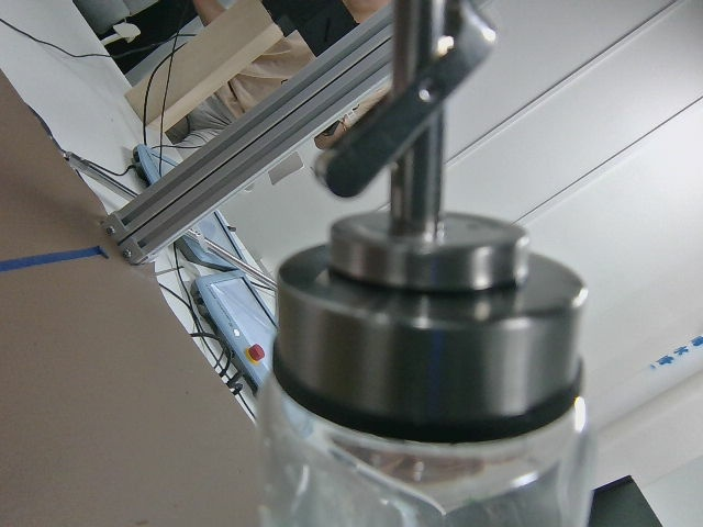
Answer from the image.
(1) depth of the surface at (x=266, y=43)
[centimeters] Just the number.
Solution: 122.2
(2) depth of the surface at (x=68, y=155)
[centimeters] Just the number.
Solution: 77.8
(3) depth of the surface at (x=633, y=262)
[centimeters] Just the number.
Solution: 242.2
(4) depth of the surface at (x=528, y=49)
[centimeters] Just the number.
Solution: 231.7
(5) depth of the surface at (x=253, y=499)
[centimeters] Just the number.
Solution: 53.9
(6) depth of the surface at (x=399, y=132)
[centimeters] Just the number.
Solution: 19.8
